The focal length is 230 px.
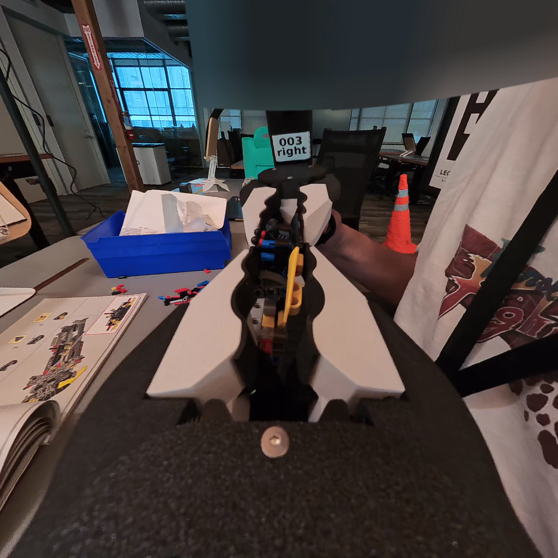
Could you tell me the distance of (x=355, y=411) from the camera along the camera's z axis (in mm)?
64

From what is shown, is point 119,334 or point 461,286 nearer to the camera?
point 461,286

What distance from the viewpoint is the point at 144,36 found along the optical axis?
13.631 ft

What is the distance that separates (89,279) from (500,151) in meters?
0.707

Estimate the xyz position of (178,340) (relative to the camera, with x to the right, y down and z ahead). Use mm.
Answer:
(-33, 21, 78)

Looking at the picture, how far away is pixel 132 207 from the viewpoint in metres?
0.626

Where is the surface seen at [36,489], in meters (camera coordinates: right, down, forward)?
(-0.225, 0.195, 0.217)

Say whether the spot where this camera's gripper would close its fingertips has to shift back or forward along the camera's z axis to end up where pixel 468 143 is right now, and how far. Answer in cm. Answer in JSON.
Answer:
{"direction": "forward", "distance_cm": 8.0}

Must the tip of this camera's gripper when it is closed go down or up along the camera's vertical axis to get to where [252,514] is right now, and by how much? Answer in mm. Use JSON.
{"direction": "down", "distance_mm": 55}

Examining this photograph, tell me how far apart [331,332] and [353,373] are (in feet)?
0.054

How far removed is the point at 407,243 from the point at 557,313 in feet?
7.297

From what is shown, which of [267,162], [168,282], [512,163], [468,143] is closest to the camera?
[512,163]

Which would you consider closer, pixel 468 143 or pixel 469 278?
pixel 469 278

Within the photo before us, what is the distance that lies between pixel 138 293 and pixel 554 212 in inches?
22.84

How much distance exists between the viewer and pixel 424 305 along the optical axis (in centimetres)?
25.2

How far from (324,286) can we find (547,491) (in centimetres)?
17.7

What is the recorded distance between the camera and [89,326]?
39.8cm

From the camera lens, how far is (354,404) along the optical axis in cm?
6.4

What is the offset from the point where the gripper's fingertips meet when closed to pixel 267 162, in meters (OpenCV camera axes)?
(-0.061, -0.626, 1.132)

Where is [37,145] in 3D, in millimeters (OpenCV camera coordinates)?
(-3877, -2135, 3751)

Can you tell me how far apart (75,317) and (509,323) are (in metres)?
0.584

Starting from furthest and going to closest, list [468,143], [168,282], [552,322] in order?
1. [168,282]
2. [468,143]
3. [552,322]

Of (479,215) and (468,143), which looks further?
(468,143)

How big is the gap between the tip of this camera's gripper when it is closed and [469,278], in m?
0.174

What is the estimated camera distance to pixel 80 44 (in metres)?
4.348

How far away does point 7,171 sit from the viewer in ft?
4.970

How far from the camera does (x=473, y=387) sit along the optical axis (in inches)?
7.20
